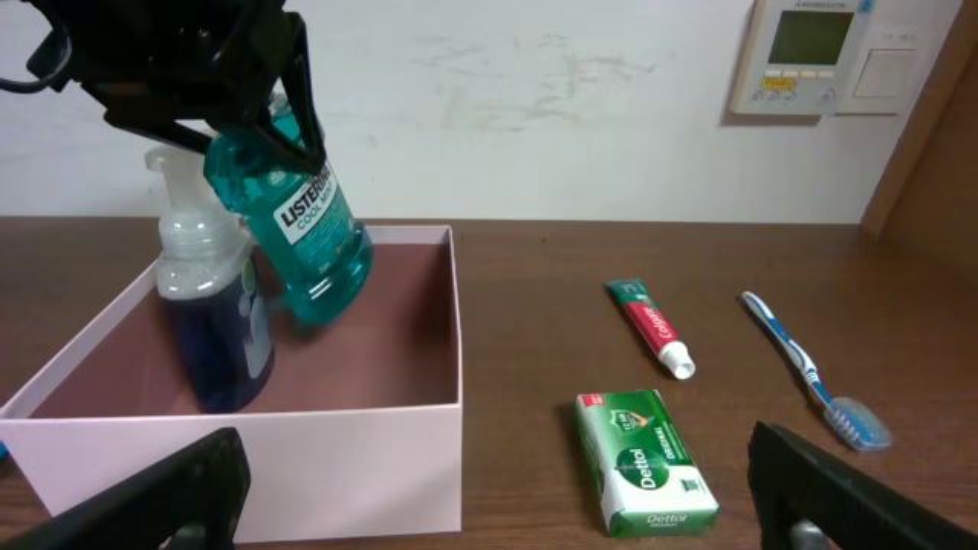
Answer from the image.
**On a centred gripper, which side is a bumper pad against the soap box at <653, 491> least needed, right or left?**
left

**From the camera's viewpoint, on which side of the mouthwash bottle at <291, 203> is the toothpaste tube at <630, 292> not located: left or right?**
left

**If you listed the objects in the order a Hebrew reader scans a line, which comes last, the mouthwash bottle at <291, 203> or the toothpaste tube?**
the mouthwash bottle

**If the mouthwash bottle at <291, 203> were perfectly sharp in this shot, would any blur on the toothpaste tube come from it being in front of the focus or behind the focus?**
behind the focus

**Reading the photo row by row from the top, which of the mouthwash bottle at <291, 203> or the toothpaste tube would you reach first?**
the mouthwash bottle

